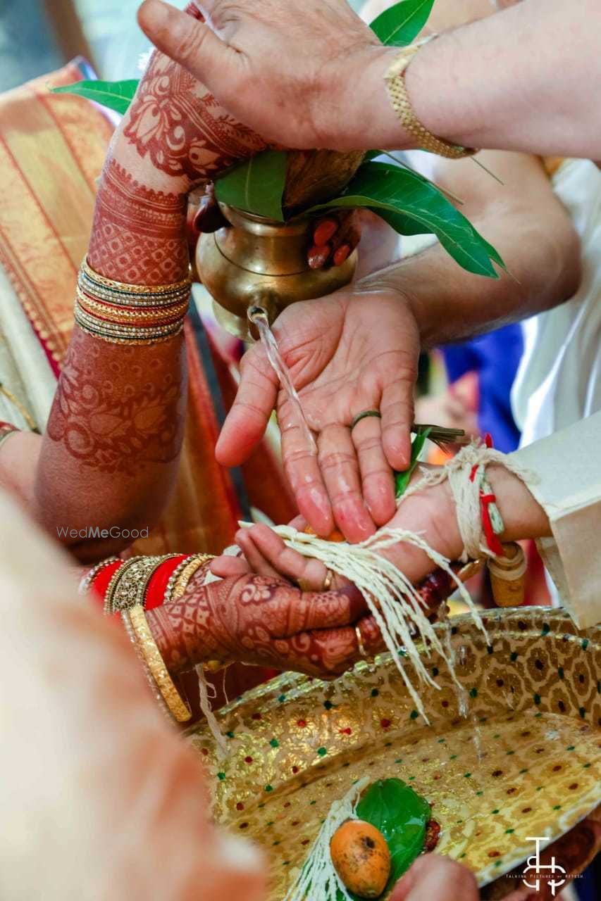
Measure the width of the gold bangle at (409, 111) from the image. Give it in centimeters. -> 6.5 cm
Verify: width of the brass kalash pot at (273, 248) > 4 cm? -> yes
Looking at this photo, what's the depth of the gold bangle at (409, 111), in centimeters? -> 99.0 cm
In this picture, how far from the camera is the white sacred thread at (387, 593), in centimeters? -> 100.7 cm
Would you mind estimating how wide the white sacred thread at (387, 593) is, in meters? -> 0.052 m
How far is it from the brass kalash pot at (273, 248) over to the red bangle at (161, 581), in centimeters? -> 23.1 cm
